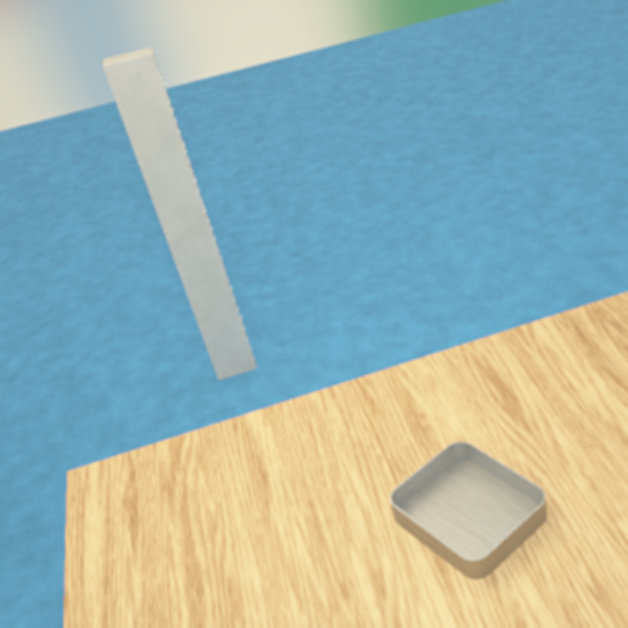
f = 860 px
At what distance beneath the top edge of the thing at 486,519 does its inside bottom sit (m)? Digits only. 0.03
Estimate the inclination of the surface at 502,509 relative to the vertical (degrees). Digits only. 90
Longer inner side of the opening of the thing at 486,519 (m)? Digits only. 0.13
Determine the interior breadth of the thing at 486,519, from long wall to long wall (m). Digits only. 0.12
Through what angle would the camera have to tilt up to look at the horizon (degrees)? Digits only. 34
